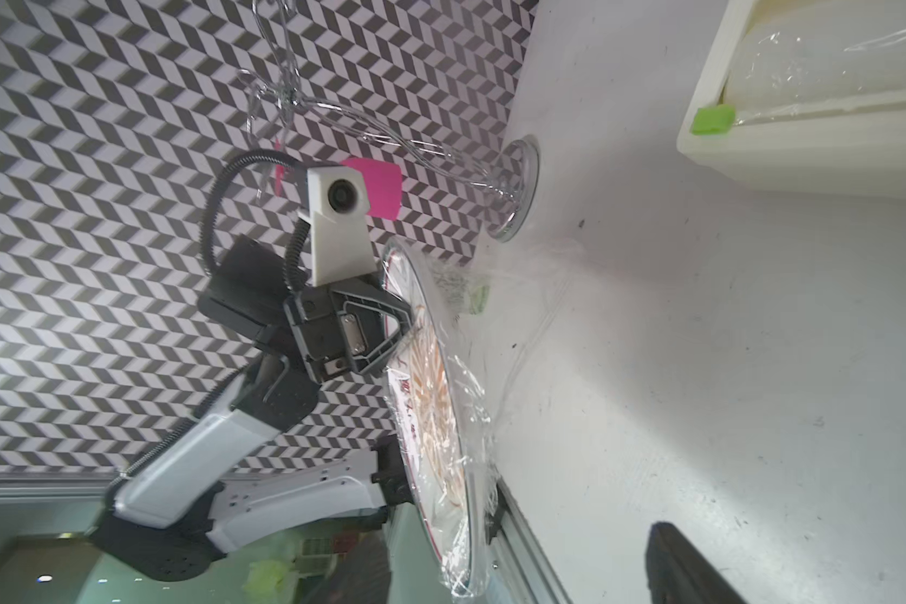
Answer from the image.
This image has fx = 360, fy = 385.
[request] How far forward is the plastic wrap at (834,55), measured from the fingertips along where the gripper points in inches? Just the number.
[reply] 4.3
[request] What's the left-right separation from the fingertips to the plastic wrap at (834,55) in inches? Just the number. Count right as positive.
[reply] 5.2
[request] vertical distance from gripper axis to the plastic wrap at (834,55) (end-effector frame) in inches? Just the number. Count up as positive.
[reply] 4.5
